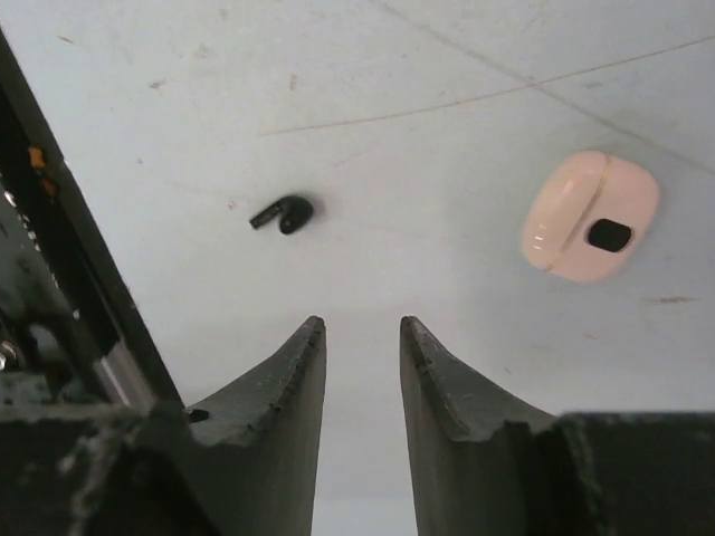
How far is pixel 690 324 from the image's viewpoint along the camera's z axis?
9.07 inches

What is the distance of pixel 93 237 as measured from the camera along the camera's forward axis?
25.9 centimetres

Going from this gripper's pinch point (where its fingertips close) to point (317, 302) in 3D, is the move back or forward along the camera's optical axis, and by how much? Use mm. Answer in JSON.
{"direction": "forward", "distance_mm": 96}

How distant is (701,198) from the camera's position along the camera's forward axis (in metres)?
0.20

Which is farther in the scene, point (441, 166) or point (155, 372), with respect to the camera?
point (155, 372)

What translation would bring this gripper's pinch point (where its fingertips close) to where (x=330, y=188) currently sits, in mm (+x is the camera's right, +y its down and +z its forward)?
(-13, -54, 67)

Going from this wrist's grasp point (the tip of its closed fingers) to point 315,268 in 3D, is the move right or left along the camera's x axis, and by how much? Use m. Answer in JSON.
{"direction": "left", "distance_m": 0.021}

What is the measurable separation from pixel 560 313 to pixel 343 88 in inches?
5.80

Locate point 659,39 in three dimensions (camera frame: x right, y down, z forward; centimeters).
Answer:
(11.2, -8.5, 17.6)

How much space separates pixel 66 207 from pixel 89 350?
0.08 meters

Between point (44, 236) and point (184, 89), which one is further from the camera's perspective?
point (44, 236)

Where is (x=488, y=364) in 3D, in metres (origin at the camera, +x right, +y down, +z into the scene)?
(0.069, 0.051, 0.253)

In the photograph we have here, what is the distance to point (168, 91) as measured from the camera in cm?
20.3

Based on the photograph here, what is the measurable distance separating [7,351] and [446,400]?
28.4 cm

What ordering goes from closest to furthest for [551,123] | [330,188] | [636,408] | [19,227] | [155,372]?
[551,123] < [330,188] < [19,227] < [636,408] < [155,372]

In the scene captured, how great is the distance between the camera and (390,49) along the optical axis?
0.19 metres

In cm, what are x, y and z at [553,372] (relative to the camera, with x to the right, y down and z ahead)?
(10.4, 5.5, 25.2)

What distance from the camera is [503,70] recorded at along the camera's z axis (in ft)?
0.61

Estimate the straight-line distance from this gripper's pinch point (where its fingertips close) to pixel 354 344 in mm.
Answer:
108

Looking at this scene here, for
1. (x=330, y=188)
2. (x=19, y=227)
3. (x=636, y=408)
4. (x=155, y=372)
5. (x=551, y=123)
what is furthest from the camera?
(x=155, y=372)

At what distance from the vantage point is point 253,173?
0.22 meters

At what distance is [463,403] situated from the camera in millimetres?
80

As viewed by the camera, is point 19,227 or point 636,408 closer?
point 19,227

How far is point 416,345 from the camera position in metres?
0.11

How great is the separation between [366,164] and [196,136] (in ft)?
0.25

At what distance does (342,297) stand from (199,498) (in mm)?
195

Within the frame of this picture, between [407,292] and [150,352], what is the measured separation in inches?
6.35
